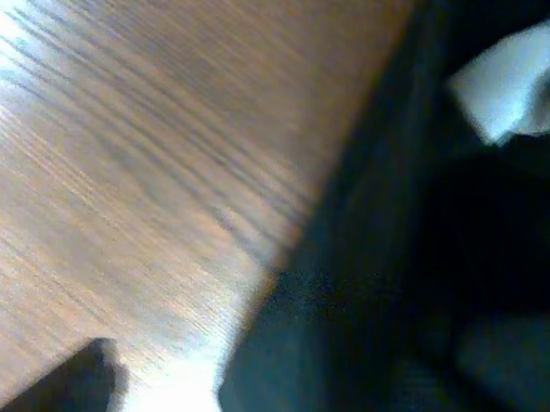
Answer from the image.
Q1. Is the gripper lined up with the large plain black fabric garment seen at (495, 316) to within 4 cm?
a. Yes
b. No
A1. b

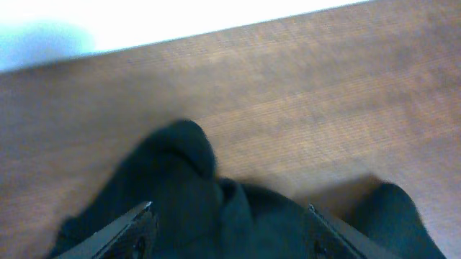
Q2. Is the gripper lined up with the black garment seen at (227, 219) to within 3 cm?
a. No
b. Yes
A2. a

